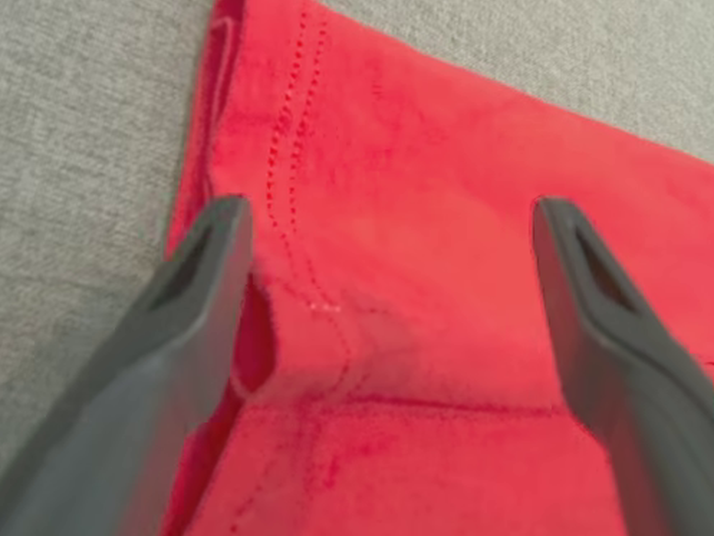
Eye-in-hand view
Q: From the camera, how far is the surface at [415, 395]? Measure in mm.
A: 148 mm.
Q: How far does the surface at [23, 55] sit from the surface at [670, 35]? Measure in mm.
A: 242 mm.
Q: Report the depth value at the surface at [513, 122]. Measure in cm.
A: 17.7 cm.
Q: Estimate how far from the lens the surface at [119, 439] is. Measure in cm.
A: 7.0 cm.
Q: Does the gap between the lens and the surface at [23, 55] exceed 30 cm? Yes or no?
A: No.
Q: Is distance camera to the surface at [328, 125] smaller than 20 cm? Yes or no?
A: Yes.
